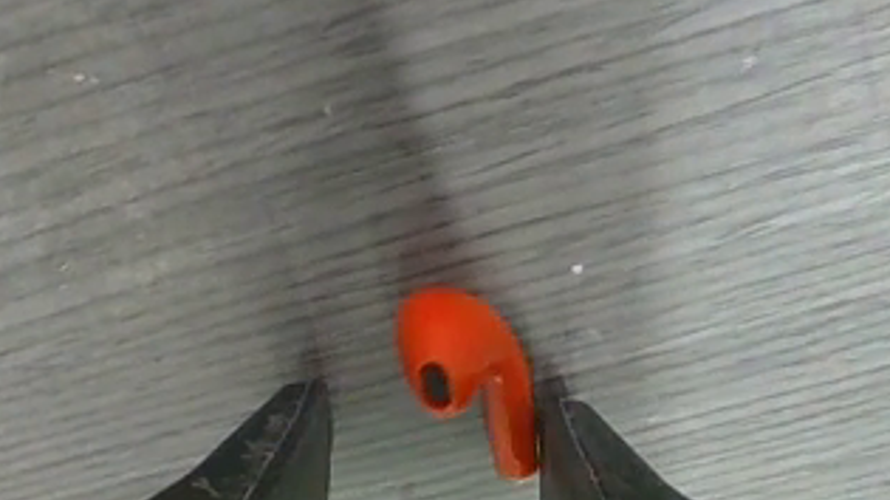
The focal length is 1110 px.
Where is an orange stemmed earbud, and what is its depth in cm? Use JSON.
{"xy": [459, 351], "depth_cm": 14.1}
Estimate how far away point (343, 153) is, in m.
0.14
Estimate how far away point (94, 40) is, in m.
0.13
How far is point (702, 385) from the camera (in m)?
0.15
